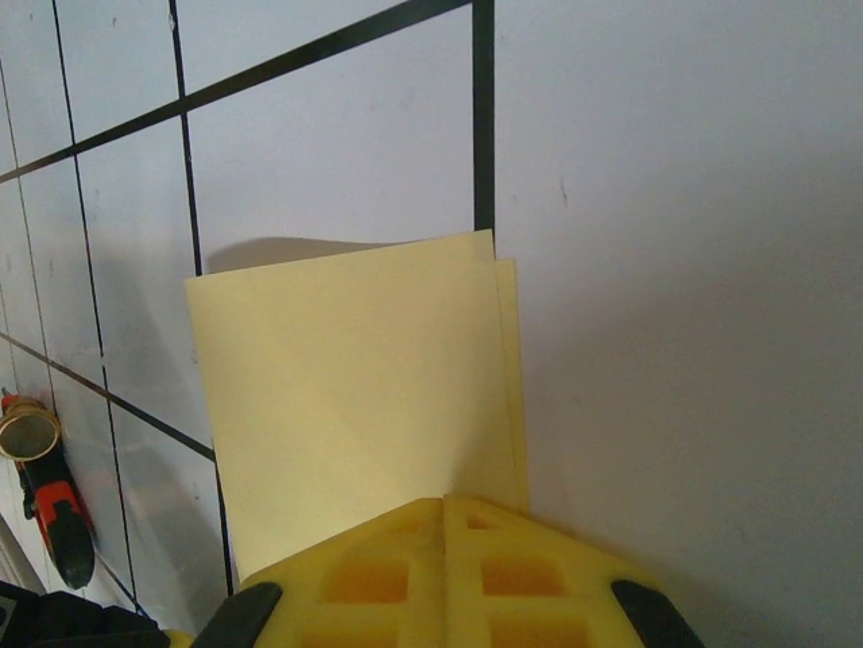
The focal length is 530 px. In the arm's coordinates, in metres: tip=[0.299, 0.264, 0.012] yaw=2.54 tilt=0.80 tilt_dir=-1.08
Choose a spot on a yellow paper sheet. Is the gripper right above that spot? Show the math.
Yellow paper sheet: pixel (358, 388)
Where the gripper would land: (453, 520)
Error right in the image ≈ -0.020 m
Error up in the image ≈ 0.022 m
Image right, in the arm's axes = (cos(yaw), sin(yaw)) = (cos(2.54), sin(2.54)) = (-0.824, 0.566)
Image up, in the arm's axes = (-sin(yaw), cos(yaw)) = (-0.566, -0.824)
Move = error right × image right + error up × image up = -0.020 × (-0.824, 0.566) + 0.022 × (-0.566, -0.824) = (0.004, -0.029) m
Goal = tip + move = (0.299, 0.264) + (0.004, -0.029) = (0.303, 0.235) m
Distance to move = √(0.004² + (-0.029)²) = 0.029 m
Lined up (within 0.02 m)? 0.029 ≥ 0.02, so no
